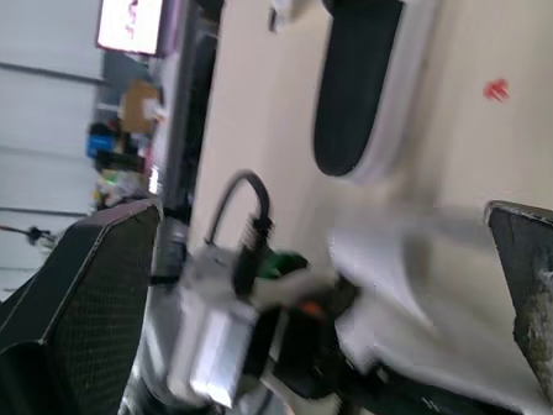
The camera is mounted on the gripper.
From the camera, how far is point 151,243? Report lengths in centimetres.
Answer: 10.1 cm
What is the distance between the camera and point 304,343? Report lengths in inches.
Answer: 8.7 in
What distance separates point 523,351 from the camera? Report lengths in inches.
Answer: 3.5 in
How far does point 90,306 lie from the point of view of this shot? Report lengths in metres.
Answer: 0.069 m
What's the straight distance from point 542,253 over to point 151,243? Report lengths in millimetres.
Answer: 74 mm
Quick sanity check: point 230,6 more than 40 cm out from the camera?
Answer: yes
